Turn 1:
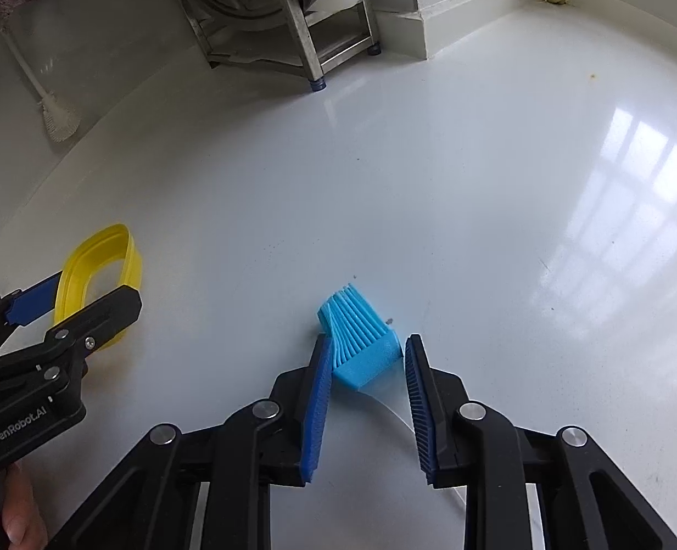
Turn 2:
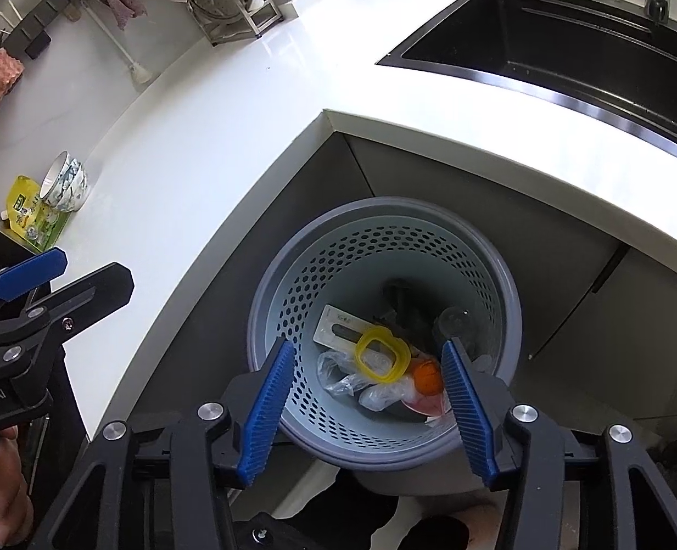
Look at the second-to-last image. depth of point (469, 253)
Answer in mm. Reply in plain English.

Roughly 146 millimeters from the viewpoint.

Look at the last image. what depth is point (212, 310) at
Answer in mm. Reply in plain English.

Depth: 373 millimeters.

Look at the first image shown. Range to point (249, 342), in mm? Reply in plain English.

Its depth is about 154 millimeters.

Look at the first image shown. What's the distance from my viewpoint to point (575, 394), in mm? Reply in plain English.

The camera is 104 millimeters from point (575, 394).

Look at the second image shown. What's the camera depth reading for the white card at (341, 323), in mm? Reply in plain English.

Roughly 456 millimeters.

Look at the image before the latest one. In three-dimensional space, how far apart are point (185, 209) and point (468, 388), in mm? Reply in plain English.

About 204 millimeters.

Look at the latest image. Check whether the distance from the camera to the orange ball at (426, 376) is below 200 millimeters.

No

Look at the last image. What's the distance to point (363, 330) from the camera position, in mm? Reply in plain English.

Maybe 462 millimeters.

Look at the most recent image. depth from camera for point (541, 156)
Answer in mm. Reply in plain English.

It's about 226 millimeters away.

